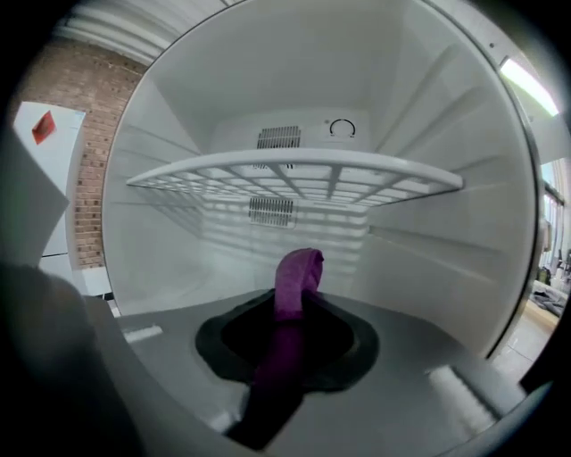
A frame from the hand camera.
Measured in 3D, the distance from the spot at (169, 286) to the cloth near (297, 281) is 11.2 inches.
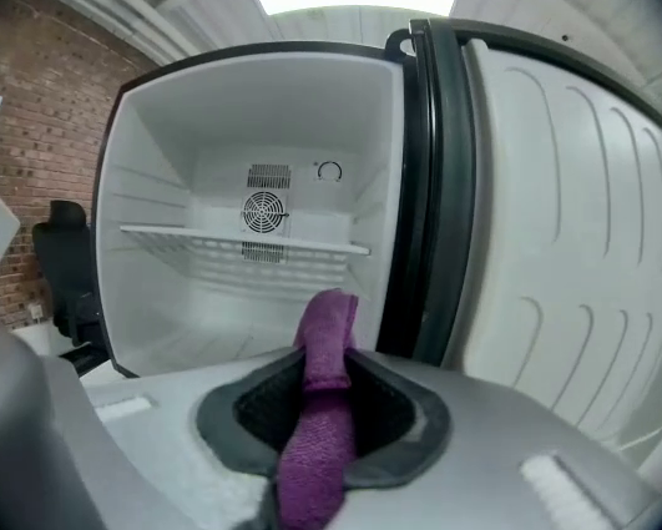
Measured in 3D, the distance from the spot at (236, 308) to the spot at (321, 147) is 14.4 inches.
